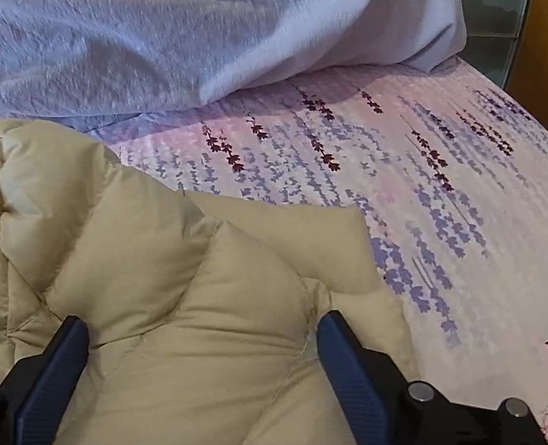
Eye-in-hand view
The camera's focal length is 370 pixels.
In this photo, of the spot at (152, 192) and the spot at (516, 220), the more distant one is the spot at (516, 220).
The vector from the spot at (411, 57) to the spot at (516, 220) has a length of 218 mm.
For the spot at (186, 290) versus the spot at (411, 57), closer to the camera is the spot at (186, 290).
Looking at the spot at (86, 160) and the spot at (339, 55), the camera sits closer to the spot at (86, 160).
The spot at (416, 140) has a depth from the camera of 285 mm.
